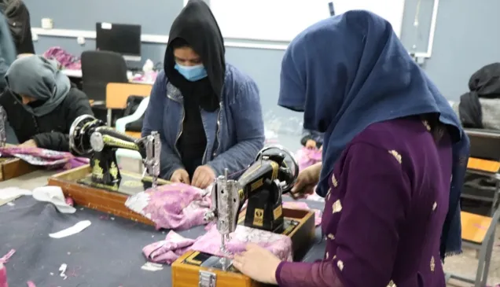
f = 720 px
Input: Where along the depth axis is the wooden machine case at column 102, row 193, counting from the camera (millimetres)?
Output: about 2396 mm
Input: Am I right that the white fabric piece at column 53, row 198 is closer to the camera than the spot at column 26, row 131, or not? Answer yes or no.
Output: yes
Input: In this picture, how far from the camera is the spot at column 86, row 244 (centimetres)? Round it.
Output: about 217 cm
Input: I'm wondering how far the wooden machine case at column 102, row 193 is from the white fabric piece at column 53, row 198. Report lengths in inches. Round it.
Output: about 7 in
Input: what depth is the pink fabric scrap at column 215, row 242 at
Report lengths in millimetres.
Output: about 2027 mm
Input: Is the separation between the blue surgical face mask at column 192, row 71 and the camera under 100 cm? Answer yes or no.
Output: no
